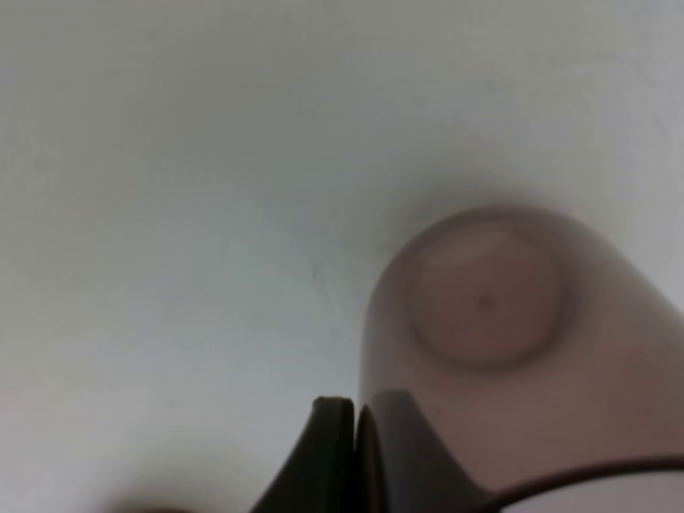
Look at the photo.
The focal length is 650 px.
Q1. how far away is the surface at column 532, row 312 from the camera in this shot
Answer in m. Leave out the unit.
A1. 0.168

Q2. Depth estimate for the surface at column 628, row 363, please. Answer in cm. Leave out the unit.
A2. 16.5

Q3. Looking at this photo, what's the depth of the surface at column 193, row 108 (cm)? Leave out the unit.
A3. 15.3

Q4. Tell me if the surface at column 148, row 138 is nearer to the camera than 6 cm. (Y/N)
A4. N.

